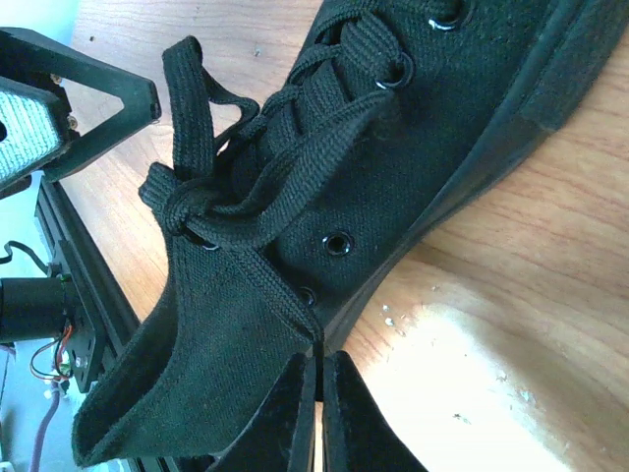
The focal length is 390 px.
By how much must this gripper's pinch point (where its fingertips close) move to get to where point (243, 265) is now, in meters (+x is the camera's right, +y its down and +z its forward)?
(-0.021, -0.026, 0.009)

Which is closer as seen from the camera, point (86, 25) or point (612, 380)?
point (612, 380)

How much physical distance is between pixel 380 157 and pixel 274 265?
0.040 meters

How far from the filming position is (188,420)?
128 millimetres

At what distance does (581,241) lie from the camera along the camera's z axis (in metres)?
0.099

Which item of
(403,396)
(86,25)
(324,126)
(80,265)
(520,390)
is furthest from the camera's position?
(86,25)

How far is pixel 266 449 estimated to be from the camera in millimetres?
53

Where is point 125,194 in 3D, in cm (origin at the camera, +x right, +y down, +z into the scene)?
(-16.3, -3.5, 33.0)

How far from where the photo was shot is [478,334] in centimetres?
11.6

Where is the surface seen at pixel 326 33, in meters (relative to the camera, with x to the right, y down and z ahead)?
(0.003, -0.054, 0.103)

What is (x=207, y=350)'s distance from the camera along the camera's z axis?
0.117 metres

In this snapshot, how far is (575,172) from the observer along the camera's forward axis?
10.1 cm

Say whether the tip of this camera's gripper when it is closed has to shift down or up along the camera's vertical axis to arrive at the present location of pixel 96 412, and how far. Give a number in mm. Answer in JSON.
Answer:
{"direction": "down", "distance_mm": 31}

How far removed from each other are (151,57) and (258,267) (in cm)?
28.6

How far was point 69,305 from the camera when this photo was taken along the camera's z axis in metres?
0.378

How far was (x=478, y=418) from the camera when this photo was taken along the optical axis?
4.49 inches

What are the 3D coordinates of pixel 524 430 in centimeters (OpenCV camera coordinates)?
(5.8, 5.4, 10.5)

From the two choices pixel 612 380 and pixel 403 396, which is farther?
pixel 403 396

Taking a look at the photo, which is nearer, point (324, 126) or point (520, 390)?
point (324, 126)

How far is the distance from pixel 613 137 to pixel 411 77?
0.055m

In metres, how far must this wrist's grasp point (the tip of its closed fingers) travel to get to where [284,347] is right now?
0.024

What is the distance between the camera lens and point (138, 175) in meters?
0.312

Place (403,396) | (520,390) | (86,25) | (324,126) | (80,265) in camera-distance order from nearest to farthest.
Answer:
(324,126) → (520,390) → (403,396) → (80,265) → (86,25)

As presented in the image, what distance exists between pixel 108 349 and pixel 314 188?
331 mm

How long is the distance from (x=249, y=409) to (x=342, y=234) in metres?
0.071

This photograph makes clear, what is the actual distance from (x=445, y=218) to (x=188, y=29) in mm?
243

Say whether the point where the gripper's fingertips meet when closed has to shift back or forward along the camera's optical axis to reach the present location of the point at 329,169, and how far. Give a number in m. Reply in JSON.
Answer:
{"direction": "back", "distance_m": 0.020}
